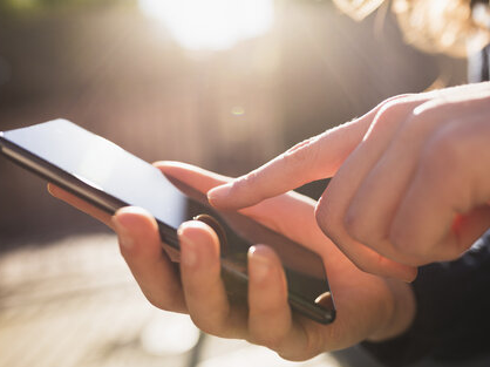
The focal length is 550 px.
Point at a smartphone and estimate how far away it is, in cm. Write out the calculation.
Position in the image: (167, 204)
Edge pixels: (2, 131), (333, 307)
Size in the image = √((333 − 2)² + (307 − 131)²) = 375 px
Real size ≈ 14.3 cm
Depth = focal length × real size ÷ size in the image = 550 × 14.3 ÷ 375 = 21.0 cm
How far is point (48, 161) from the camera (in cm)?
19.5
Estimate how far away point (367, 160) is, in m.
0.160
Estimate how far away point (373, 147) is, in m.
0.159
